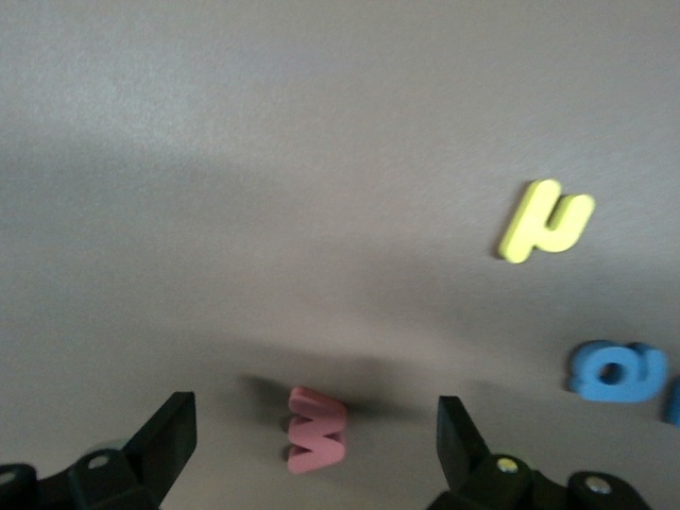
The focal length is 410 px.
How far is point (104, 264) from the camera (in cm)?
16.7
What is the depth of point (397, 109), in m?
0.16
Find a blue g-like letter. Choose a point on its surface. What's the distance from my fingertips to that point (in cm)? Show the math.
Where the fingertips would meet: pixel (317, 415), depth ≈ 16.4 cm
Blue g-like letter: pixel (616, 370), depth ≈ 16.9 cm
Forward = object depth − fingertip depth = 16.9 − 16.4 = 0.5 cm
Right of the fingertips ≈ 12.4 cm
Down from the fingertips ≈ -1.6 cm
Straight-line distance = √(forward² + right² + down²) = √(0.5² + 12.4² + (-1.6)²) = 12.5 cm
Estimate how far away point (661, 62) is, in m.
0.15
